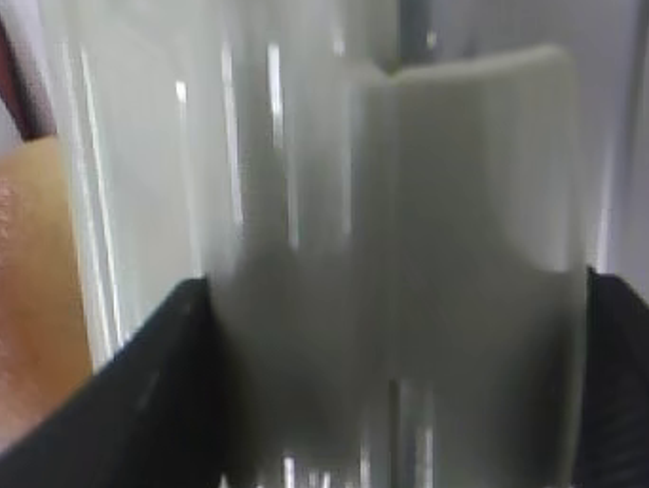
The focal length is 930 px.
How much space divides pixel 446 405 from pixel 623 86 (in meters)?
0.071

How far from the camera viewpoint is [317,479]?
0.373 ft

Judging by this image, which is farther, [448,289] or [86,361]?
[86,361]

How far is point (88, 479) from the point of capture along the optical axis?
0.079 meters

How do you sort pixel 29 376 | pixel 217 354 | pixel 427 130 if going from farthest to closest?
pixel 29 376, pixel 217 354, pixel 427 130

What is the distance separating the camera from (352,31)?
3.46 inches

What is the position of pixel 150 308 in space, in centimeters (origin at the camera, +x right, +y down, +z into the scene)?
(-2.6, 1.0, 14.7)

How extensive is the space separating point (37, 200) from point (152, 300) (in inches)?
6.25

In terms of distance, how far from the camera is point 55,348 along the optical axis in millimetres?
281

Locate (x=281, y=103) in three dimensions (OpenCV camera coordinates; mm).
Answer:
(-5, -15, 99)

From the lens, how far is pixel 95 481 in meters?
0.078

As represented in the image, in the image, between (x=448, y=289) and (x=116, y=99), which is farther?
(x=116, y=99)

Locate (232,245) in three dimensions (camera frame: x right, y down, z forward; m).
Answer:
(-0.011, 0.000, 0.111)

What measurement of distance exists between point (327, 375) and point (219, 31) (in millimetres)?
39

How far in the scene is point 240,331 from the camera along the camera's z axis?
0.376ft

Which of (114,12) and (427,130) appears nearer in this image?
(427,130)

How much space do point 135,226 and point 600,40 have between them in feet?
0.257

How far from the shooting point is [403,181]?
0.089 m

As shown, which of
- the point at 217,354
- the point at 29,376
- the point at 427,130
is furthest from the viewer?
the point at 29,376

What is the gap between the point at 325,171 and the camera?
0.094 meters

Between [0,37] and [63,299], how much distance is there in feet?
0.405

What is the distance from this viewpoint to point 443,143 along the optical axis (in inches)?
3.37
